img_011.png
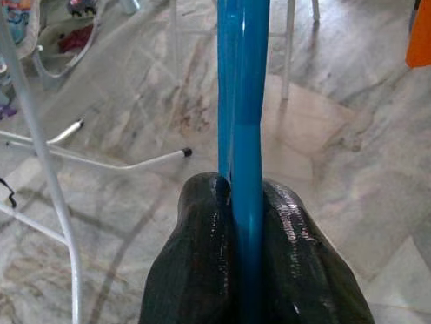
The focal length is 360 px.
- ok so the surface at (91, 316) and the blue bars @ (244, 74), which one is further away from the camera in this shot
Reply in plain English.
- The surface at (91, 316) sits farther back.
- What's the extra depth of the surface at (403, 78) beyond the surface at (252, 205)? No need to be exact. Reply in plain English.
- 1002 millimetres more distance.
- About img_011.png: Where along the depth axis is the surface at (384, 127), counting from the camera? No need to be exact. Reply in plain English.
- 988 millimetres or so.
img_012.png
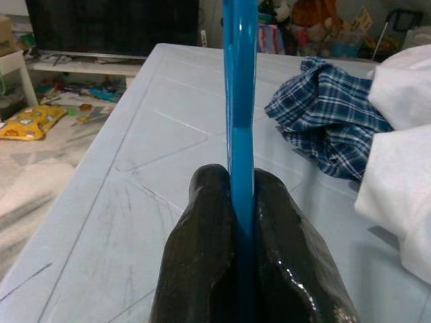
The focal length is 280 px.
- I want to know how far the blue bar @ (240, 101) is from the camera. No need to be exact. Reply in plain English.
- The blue bar @ (240, 101) sits about 74 millimetres away.
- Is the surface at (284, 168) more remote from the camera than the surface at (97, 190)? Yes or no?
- yes
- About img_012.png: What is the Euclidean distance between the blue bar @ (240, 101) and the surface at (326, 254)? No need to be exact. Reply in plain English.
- ~44 millimetres
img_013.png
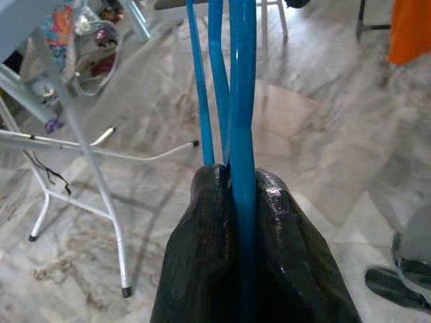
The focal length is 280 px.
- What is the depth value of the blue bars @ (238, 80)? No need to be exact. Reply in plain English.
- The depth is 69 millimetres.
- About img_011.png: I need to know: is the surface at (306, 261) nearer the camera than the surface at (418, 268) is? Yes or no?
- yes
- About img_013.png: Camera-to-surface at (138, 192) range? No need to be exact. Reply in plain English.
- It's roughly 1086 millimetres from the lens.
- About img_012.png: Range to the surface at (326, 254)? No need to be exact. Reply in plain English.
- Approximately 62 millimetres.
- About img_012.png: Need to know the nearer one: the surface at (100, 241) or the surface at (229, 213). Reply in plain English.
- The surface at (229, 213) is nearer.
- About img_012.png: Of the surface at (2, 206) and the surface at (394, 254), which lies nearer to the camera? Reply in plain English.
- The surface at (394, 254), I think.
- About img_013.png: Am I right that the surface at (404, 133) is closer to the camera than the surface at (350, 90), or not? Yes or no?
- yes
